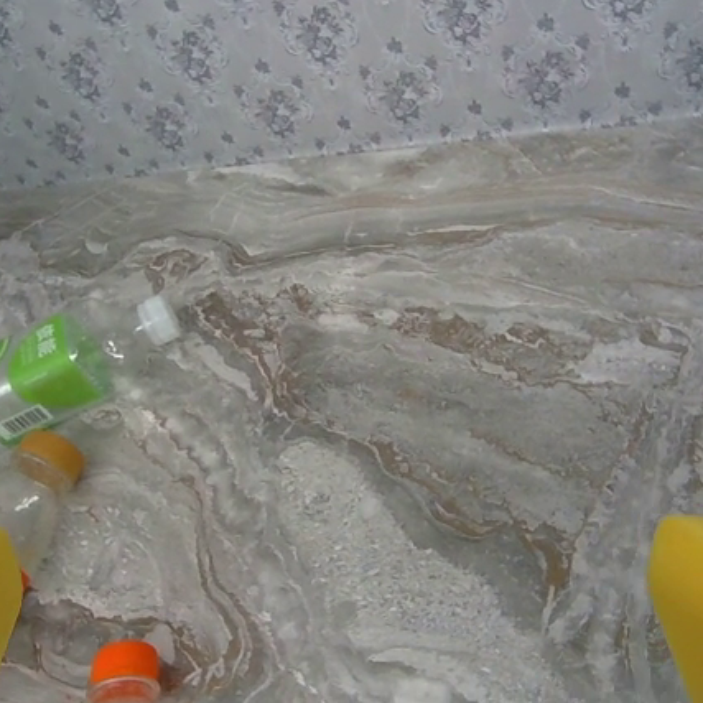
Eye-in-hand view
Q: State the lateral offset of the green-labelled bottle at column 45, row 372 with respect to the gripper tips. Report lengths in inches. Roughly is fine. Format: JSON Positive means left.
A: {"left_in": 7}
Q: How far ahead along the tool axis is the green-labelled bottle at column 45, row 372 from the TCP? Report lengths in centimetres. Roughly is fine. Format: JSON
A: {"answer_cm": 28}
